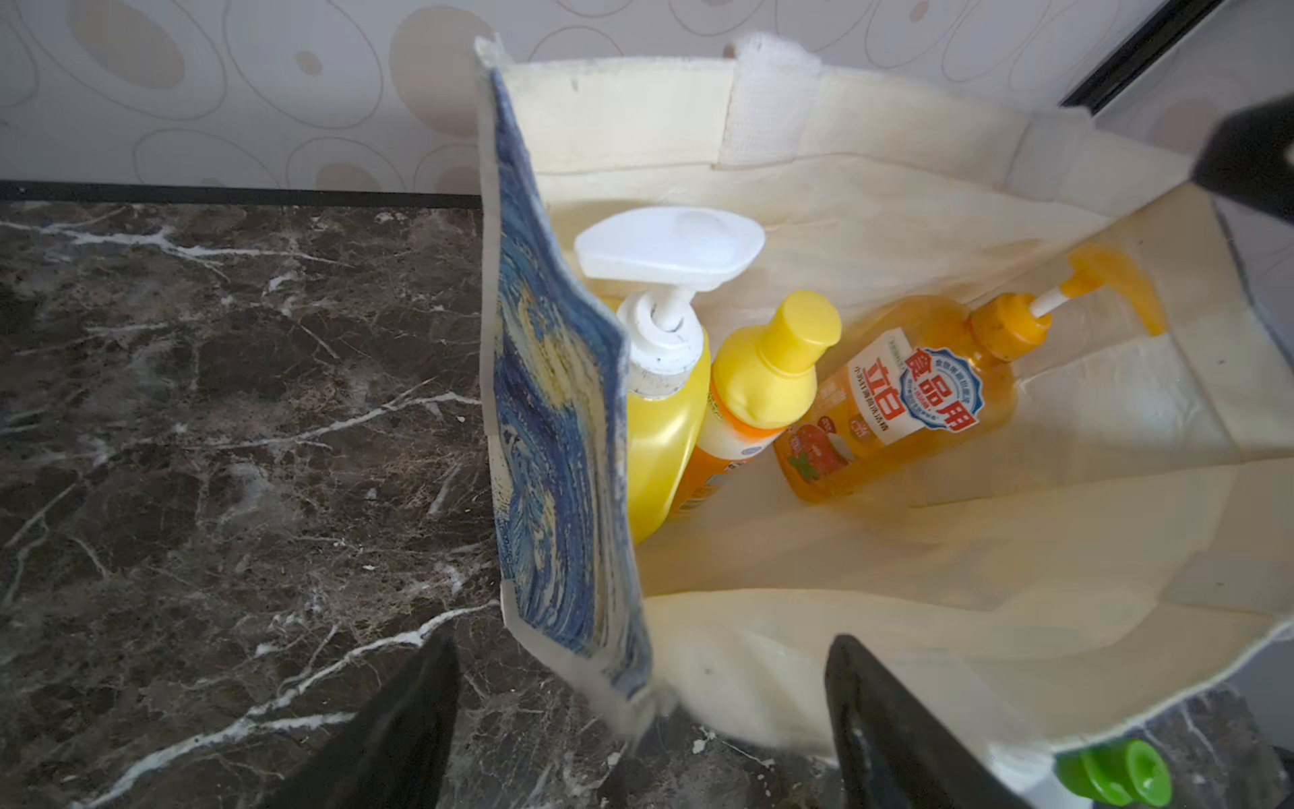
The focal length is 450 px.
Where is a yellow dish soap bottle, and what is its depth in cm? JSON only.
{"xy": [676, 248], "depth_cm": 12.3}
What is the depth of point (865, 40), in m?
0.469
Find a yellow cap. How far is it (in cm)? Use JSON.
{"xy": [802, 332], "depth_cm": 18.8}
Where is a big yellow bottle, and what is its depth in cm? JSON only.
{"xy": [918, 380], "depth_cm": 29.3}
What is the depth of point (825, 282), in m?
0.283
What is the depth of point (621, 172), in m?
0.144
